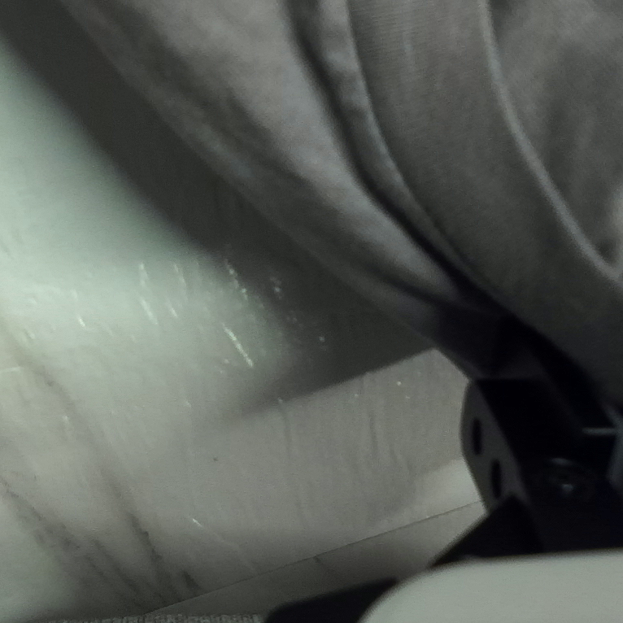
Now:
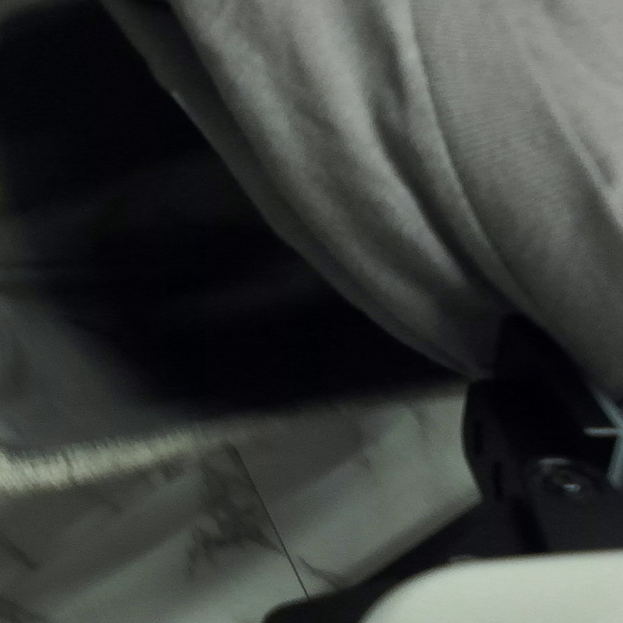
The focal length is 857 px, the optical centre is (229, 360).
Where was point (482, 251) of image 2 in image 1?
moved
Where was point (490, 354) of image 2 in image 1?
on the gripper
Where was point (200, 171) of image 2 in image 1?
out of view
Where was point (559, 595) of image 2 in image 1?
on the gripper
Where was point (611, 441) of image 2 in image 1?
on the gripper
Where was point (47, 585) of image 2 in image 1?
out of view
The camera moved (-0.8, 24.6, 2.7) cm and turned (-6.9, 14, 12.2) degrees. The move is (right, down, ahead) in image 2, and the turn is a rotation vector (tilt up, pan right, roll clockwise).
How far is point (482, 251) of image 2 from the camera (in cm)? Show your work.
Match in image 1: it moved, so can't triangulate
Depth by eye ~ 12.6 cm
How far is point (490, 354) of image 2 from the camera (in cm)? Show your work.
Match in image 1: it moves with the camera, so can't triangulate
Depth by eye ~ 14.9 cm
